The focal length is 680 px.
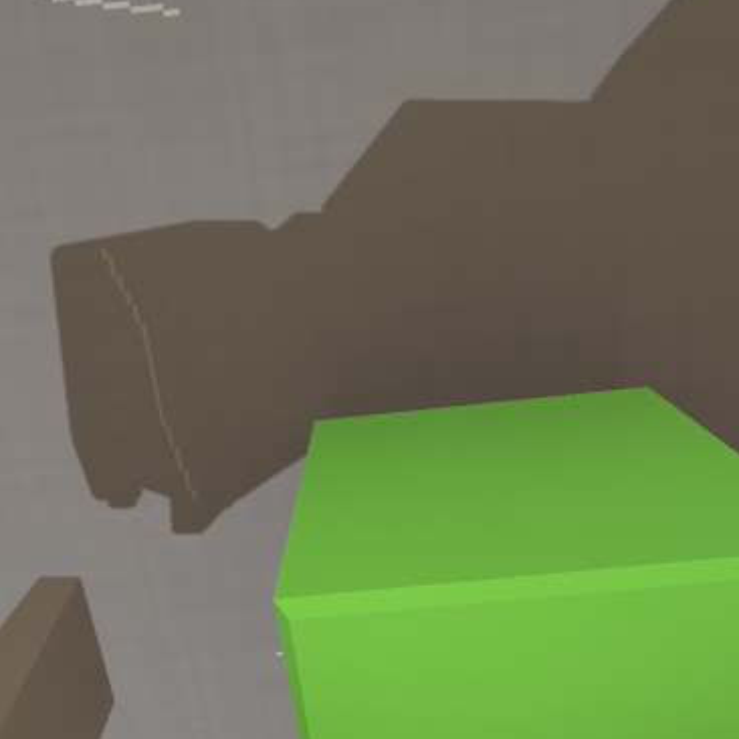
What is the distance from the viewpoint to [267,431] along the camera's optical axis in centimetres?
10.7

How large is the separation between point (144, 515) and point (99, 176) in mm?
52

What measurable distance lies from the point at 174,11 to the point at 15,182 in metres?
0.032

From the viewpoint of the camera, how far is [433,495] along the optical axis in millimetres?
75

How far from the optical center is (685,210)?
0.322 ft

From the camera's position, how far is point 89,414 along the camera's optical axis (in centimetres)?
10.6

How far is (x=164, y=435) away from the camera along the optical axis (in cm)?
10.7

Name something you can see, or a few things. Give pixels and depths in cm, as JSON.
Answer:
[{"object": "cube", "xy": [558, 683], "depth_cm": 5.9}]

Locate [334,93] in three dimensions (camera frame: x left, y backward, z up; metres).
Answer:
(0.005, -0.095, 0.036)

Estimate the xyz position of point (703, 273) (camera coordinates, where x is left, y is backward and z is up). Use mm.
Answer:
(-48, -100, 13)

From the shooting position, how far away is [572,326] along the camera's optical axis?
102mm

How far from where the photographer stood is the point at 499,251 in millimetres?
100

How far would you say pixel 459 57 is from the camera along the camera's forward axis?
0.093m
